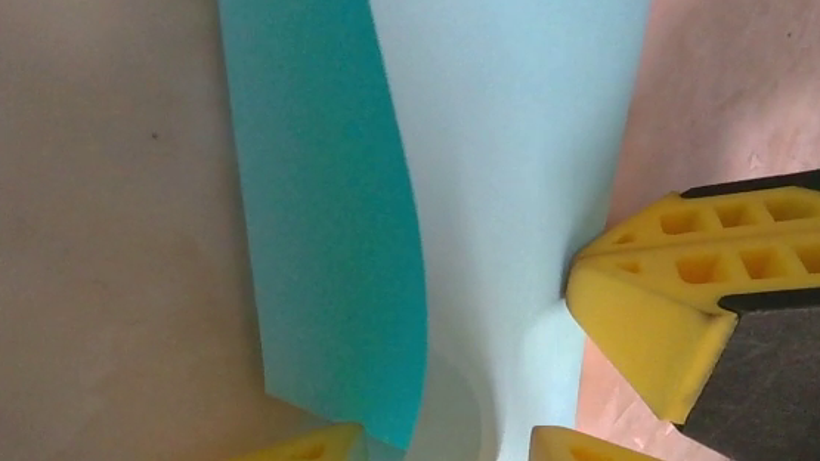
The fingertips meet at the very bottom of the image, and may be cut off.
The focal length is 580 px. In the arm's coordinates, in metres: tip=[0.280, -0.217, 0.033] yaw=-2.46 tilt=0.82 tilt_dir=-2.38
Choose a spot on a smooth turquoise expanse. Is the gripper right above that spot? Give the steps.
Smooth turquoise expanse: pixel (337, 262)
Going straight down, the gripper lands at: (384, 410)
Gap right in the image ≈ -0.007 m
Gap up in the image ≈ 0.031 m
Image right, in the arm's axes = (cos(yaw), sin(yaw)) = (cos(-2.46), sin(-2.46)) = (-0.777, -0.630)
Image up, in the arm's axes = (-sin(yaw), cos(yaw)) = (0.630, -0.777)
Move = gap right × image right + gap up × image up = -0.007 × (-0.777, -0.630) + 0.031 × (0.630, -0.777) = (0.025, -0.020) m
New position = tip + move = (0.280, -0.217) + (0.025, -0.020) = (0.305, -0.237) m
Distance to move = √(0.025² + (-0.020)²) = 0.032 m
Lined up (within 0.02 m)? 0.032 ≥ 0.02, so no
